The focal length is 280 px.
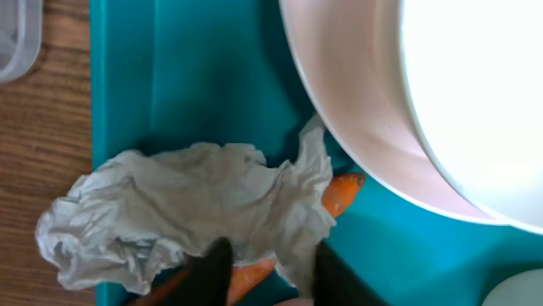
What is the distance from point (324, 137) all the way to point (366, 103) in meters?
0.02

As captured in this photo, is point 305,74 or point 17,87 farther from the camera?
point 17,87

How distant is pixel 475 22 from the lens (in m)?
0.10

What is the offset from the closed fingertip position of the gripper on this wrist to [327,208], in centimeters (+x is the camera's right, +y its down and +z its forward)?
(2.2, -1.3, 1.0)

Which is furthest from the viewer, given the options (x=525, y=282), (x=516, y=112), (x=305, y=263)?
(x=525, y=282)

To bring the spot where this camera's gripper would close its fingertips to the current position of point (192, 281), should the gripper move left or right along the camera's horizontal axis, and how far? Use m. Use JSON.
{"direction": "left", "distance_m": 0.018}

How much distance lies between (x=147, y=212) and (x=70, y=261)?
0.117 feet

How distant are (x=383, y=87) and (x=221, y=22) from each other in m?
0.06

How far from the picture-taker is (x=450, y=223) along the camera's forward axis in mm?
130

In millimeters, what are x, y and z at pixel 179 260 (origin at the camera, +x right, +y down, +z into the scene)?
(-34, 39, 100)

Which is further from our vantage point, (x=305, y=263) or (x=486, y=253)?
(x=486, y=253)

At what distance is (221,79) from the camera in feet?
0.36

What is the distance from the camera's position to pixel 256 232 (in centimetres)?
9.7

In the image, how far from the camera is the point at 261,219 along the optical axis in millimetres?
99

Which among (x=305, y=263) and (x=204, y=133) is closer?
(x=305, y=263)

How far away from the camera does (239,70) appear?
108 millimetres

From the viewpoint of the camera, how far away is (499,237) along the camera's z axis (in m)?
0.13

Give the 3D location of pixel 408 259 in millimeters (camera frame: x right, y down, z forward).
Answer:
(67, 52, 135)

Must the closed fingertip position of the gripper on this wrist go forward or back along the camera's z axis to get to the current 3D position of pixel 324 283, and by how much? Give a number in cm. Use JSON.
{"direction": "back", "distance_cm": 2.1}

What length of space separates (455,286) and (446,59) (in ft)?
0.37

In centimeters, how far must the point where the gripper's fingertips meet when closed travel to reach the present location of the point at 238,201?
2.1

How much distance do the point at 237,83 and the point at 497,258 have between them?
15.1 centimetres

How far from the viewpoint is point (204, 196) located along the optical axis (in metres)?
0.10

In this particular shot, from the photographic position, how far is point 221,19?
0.336 feet

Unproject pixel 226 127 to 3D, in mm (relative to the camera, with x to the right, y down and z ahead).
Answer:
(-19, -11, 114)

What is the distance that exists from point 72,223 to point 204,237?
4.9 centimetres

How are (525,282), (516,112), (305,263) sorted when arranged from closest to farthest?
1. (305,263)
2. (516,112)
3. (525,282)
